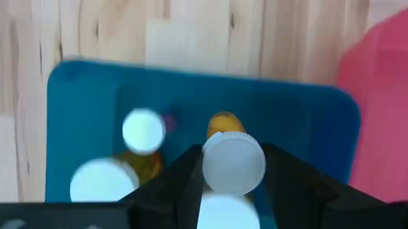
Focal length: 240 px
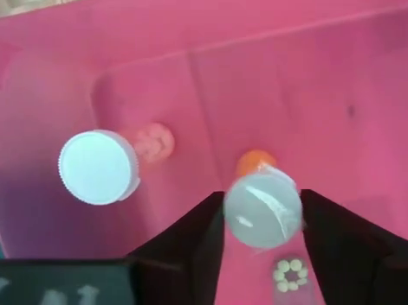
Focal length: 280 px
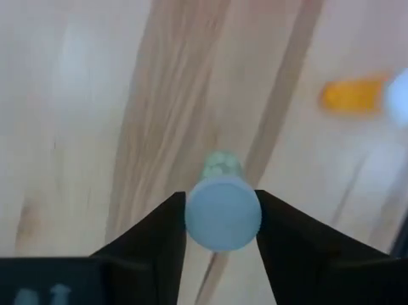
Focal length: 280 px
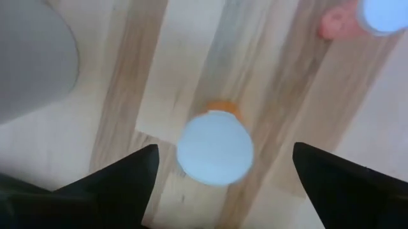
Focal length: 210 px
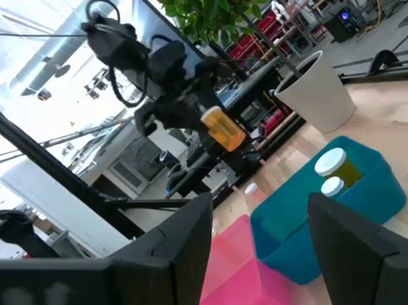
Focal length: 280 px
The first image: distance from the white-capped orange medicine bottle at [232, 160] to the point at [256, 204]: 13 cm.
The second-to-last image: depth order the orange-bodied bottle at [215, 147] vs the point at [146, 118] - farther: The point at [146, 118].
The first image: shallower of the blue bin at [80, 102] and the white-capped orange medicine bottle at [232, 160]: The white-capped orange medicine bottle.
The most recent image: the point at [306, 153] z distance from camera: 60 cm.
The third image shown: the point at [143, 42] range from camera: 16 cm.
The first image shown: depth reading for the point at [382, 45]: 18 cm.
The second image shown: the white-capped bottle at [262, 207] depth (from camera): 9 cm.
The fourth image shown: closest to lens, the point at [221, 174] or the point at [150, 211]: The point at [221, 174].
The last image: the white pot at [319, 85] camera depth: 53 cm.
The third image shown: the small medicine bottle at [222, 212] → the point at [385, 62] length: 18 cm.
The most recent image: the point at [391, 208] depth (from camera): 29 cm.
